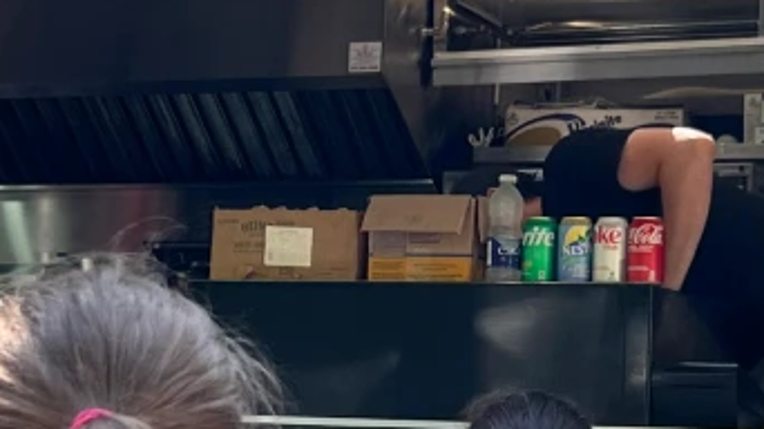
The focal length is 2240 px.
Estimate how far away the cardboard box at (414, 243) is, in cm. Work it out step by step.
Edge pixels: (363, 238), (477, 238)
True span ≈ 26.6 cm
Span in pixels = 477 - 363 = 114 px
Depth = focal length * true span / span in pixels = 2240 * 26.6 / 114 = 522.7 cm
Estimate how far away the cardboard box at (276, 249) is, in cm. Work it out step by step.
Edge pixels: (211, 243), (360, 244)
True span ≈ 35.1 cm
Span in pixels = sqrt((360 - 211)^2 + (244 - 243)^2) = 149 px
Depth = focal length * true span / span in pixels = 2240 * 35.1 / 149 = 527.7 cm
